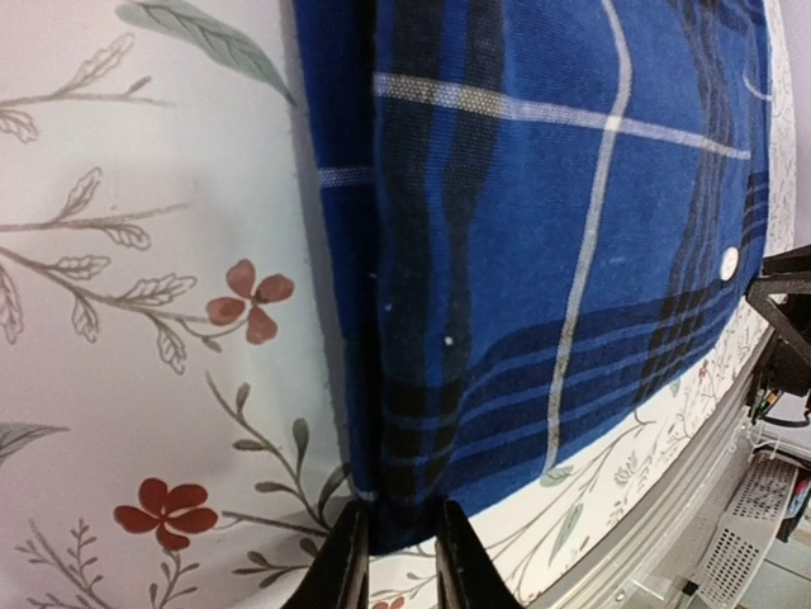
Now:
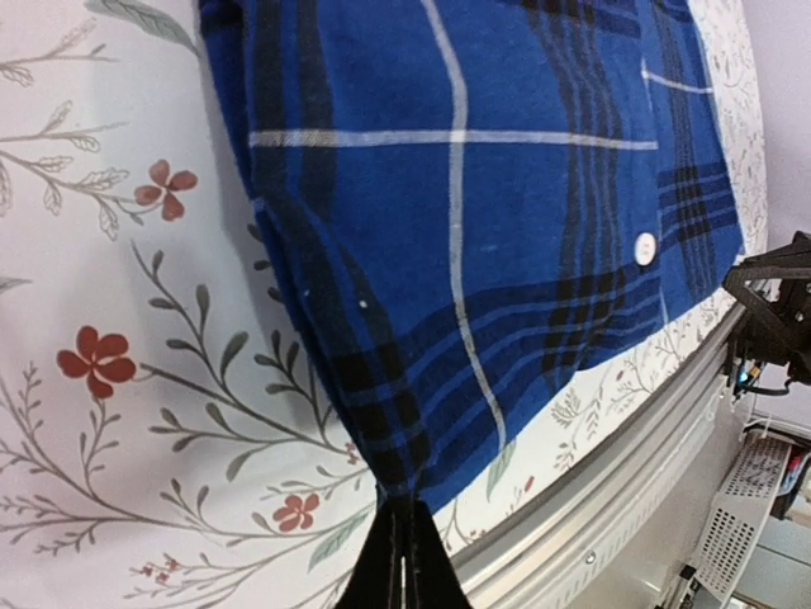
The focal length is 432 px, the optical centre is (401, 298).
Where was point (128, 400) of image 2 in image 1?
[208, 548]
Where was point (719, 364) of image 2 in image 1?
[744, 396]
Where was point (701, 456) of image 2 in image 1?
[718, 483]
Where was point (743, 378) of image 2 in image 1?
[761, 406]
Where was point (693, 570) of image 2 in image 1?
[695, 586]
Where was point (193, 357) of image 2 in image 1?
[287, 497]
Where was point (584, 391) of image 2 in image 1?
[642, 450]
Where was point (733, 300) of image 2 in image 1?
[762, 332]
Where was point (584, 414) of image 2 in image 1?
[639, 471]
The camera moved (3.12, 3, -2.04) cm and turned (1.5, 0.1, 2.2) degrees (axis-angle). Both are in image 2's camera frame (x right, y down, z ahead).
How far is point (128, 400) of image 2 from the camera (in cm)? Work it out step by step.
Same point in image 1: (208, 548)
Lens distortion: too large to triangulate
Depth ≈ 9.4 cm
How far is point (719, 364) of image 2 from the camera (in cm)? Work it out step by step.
Same point in image 1: (744, 396)
Lens distortion: too large to triangulate
Depth ≈ 37.7 cm
